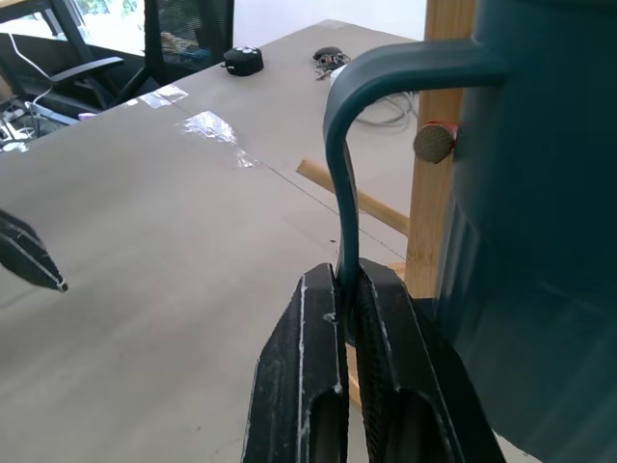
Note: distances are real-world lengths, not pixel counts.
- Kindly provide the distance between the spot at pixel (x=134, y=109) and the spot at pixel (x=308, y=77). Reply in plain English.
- The distance separating the spot at pixel (x=134, y=109) and the spot at pixel (x=308, y=77) is roughly 285 mm.
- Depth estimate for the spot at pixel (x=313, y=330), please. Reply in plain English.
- Seen from the camera, the spot at pixel (x=313, y=330) lies at a depth of 67 mm.
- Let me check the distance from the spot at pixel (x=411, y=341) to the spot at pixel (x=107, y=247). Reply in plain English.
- A straight line from the spot at pixel (x=411, y=341) to the spot at pixel (x=107, y=247) would be 376 mm long.
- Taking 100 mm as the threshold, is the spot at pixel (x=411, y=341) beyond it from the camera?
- no
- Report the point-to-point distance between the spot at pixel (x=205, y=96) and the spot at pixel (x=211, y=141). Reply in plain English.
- The Euclidean distance from the spot at pixel (x=205, y=96) to the spot at pixel (x=211, y=141) measures 142 mm.
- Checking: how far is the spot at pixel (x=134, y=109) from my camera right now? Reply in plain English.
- By my estimate, the spot at pixel (x=134, y=109) is 608 mm from the camera.
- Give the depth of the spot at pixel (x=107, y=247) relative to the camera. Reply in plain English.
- The camera's distance to the spot at pixel (x=107, y=247) comes out to 374 mm.
